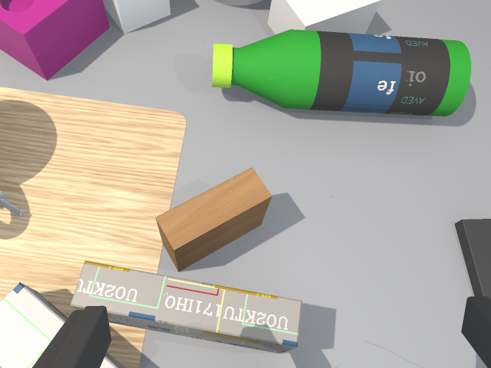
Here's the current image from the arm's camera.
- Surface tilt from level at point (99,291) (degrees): 0
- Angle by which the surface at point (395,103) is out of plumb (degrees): 6
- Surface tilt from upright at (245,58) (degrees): 61
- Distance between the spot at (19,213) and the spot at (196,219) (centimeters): 12.0
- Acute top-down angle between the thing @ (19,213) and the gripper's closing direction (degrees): 31
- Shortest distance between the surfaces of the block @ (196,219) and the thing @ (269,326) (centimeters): 1.4
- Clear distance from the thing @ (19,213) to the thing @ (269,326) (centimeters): 6.8
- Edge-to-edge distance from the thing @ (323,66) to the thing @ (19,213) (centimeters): 14.8
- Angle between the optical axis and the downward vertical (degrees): 25
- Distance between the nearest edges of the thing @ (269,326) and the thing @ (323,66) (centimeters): 13.8
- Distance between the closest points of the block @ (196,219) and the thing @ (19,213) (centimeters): 8.8
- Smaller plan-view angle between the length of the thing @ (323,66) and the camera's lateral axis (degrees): 0
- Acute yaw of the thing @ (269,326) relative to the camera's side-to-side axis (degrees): 9
